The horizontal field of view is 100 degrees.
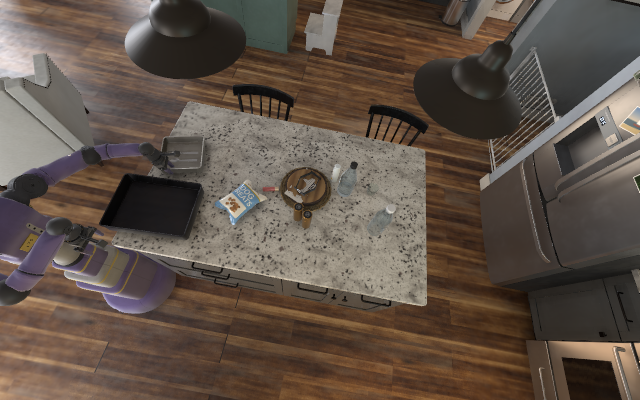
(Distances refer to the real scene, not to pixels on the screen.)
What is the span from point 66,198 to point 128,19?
2.469 meters

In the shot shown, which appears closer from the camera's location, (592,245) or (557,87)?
(592,245)

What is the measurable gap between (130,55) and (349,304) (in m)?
1.769

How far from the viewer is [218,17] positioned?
743mm

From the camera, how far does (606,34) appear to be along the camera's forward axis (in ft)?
7.917

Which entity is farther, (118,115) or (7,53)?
(7,53)

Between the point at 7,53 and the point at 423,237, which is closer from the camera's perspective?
the point at 423,237

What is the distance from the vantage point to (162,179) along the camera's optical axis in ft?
4.499

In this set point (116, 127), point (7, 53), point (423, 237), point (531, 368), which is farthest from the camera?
point (7, 53)

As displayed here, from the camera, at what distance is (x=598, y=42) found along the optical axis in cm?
247.9

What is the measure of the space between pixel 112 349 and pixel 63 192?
139.2cm

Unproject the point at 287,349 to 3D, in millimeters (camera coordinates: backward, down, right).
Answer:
(-1951, 1076, -234)

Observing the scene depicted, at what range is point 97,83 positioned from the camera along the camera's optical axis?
2.846 metres

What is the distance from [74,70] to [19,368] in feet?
9.200

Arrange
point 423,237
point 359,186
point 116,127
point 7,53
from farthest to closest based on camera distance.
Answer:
point 7,53 > point 116,127 > point 359,186 > point 423,237

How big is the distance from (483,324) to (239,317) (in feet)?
6.293

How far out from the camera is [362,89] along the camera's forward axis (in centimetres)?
322.5

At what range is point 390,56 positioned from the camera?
3.557 meters

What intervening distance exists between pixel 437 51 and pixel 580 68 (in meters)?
1.586

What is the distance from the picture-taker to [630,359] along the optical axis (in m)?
1.434

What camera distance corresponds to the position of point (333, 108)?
9.975ft

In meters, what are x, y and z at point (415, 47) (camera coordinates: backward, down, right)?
(-3.700, -2.082, 1.304)

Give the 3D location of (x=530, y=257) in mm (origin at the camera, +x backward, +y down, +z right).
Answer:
(-1914, 406, 1486)
